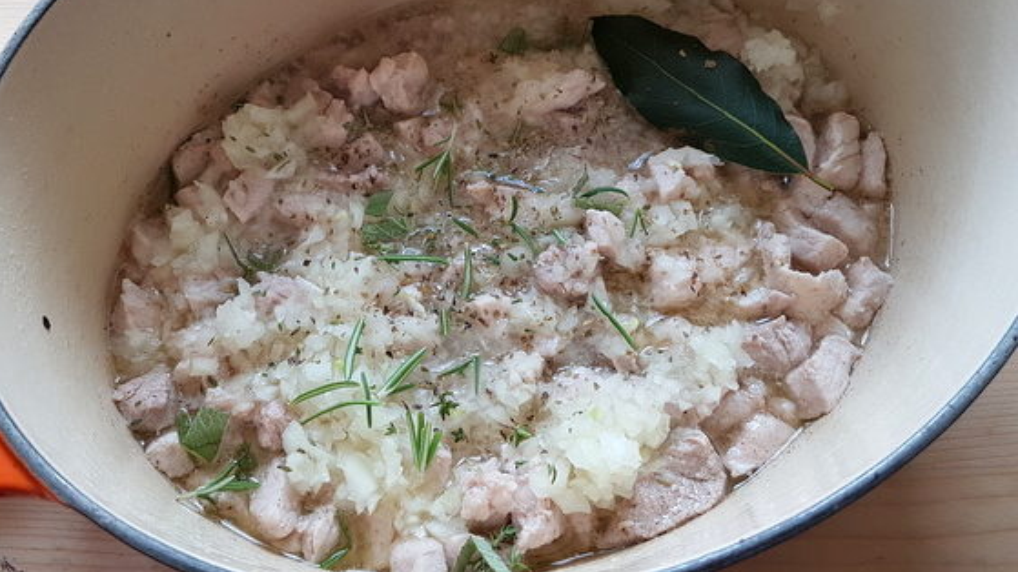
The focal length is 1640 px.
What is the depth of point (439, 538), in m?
0.454
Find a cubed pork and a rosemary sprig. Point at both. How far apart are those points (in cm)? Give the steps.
Cubed pork: at (822, 377), depth ≈ 46.4 cm
Rosemary sprig: at (343, 405), depth ≈ 45.7 cm
Offset in the image plane ≈ 13.5 cm
Depth offset = 46.4 - 45.7 = 0.7 cm
Distance = √(offset in the image plane² + depth offset²) = √(13.5² + 0.7²) = 13.5 cm
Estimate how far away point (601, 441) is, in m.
0.454
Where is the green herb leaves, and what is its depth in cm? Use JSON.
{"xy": [698, 93], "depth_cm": 51.2}
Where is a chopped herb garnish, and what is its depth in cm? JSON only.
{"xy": [228, 478], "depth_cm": 46.4}
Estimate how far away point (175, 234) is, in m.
0.508
